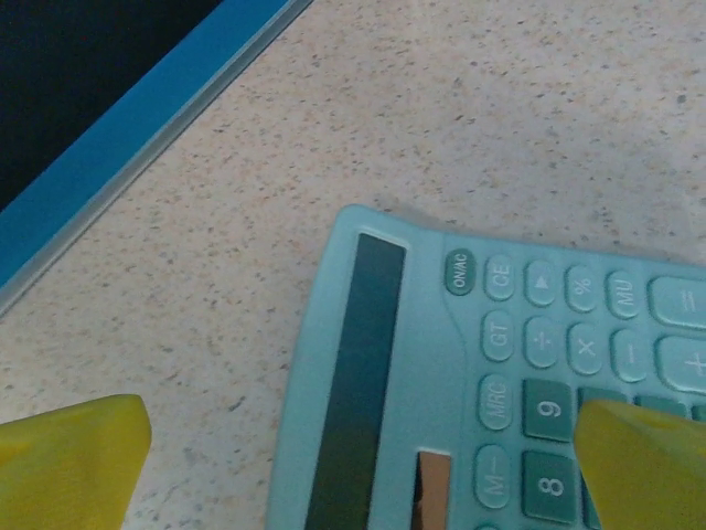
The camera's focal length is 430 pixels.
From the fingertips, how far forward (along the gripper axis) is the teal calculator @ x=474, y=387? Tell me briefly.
I'd say 0.036 metres.
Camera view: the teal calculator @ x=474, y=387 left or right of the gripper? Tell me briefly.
I'd say right.
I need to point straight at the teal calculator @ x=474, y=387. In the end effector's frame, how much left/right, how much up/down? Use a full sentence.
It's 0.036 metres right and 0.023 metres down in the gripper's frame.
